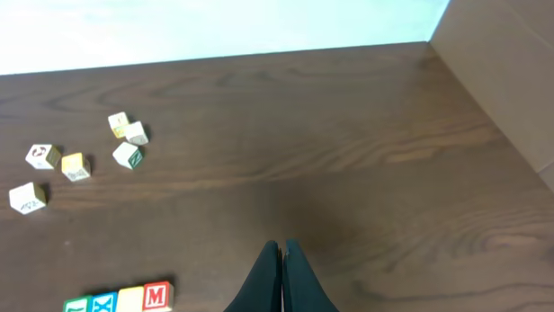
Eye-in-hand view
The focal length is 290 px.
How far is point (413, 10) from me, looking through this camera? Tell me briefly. 67.8 cm or so.
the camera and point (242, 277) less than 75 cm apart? Yes.
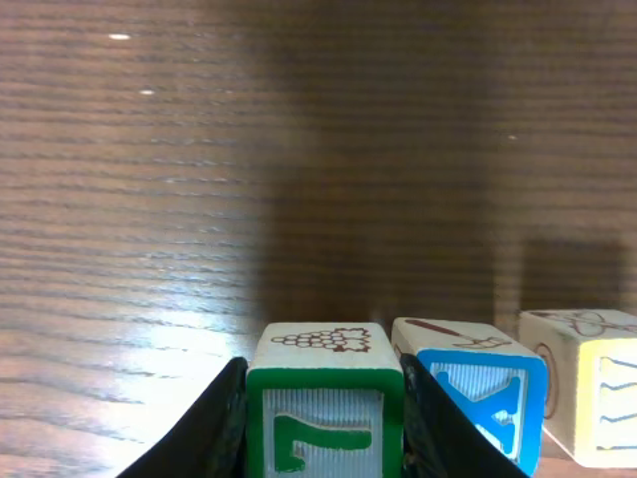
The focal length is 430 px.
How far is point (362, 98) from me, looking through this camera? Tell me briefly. 12.4 cm or so.
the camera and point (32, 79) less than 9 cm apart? No.
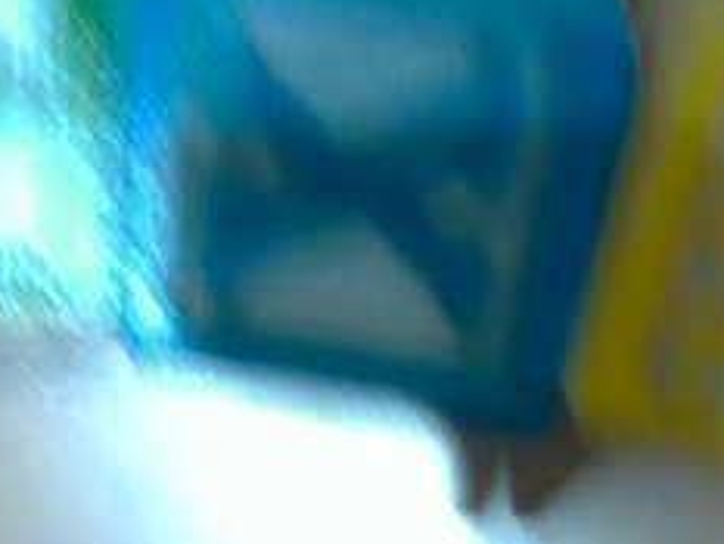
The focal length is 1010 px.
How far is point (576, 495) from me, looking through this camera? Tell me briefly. 10.4 cm or so.
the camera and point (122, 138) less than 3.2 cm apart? No.
